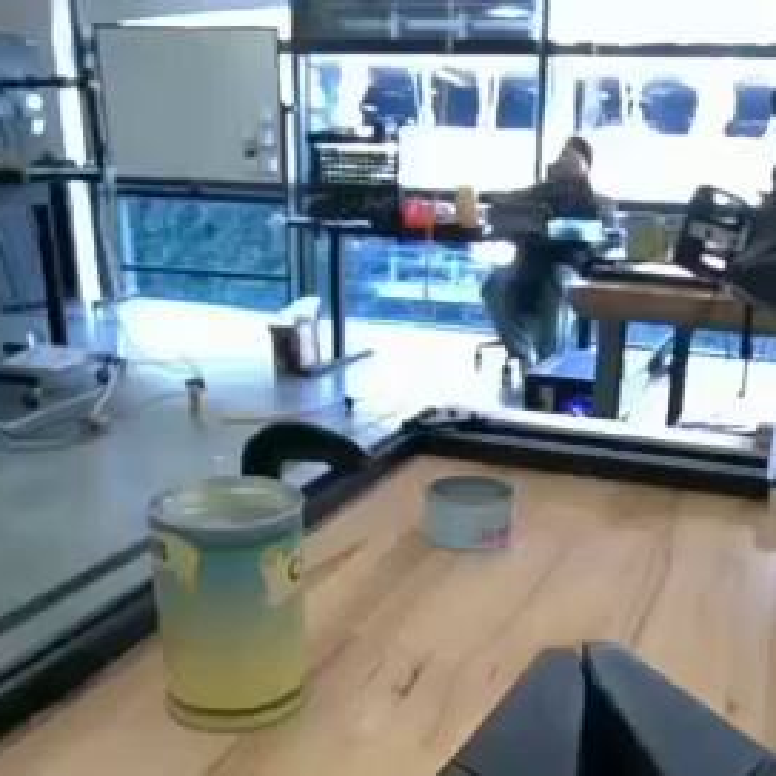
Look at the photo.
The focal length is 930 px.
1. Guess the length of the can @ (226, 517). Use cm. Leave out the unit.
11.3
2. At what distance from the camera does the can @ (226, 517) appear, in cm? Leave out the unit.
39.6
3. need width of the can @ (226, 517)
Use cm. Leave out the unit.
6.3
